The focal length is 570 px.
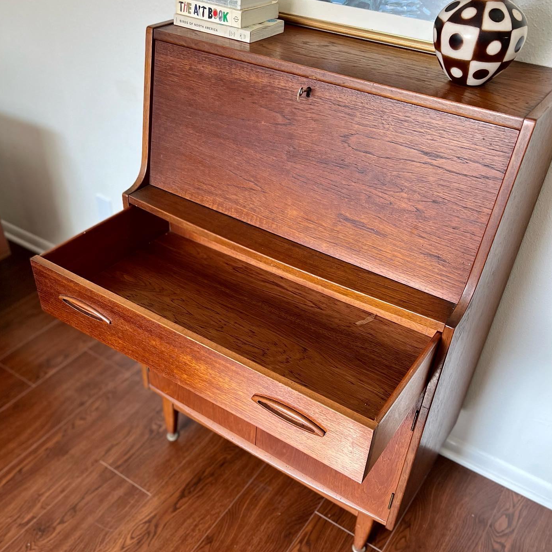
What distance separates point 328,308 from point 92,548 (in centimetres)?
81

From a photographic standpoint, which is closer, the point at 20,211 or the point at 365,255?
the point at 365,255

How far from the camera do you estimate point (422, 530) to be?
141cm

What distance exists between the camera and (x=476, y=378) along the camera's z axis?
56.4 inches

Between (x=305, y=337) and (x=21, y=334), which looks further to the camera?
(x=21, y=334)

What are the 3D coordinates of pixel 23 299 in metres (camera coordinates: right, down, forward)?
(-0.90, 0.08, 2.03)

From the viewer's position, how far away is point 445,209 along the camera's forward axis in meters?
0.92

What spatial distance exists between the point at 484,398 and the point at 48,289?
3.51 feet

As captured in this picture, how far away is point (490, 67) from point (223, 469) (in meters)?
1.16

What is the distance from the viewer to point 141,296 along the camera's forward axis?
1.13m

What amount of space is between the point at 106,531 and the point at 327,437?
0.80 metres

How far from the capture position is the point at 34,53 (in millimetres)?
1721

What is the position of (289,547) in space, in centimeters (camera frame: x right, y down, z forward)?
(3, 65, 136)

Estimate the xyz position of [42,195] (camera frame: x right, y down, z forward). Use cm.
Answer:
(-84, -29, 205)

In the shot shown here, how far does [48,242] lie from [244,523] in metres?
1.34

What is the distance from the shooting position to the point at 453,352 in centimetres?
100

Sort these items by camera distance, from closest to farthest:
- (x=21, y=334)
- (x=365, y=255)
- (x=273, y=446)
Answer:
(x=365, y=255) < (x=273, y=446) < (x=21, y=334)

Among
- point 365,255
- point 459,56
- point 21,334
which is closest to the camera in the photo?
point 459,56

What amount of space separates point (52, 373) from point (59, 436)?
0.25 metres

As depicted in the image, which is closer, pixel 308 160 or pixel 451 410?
pixel 308 160

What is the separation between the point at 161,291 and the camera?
1.15 meters

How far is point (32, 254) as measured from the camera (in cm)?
219

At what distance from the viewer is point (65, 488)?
145cm
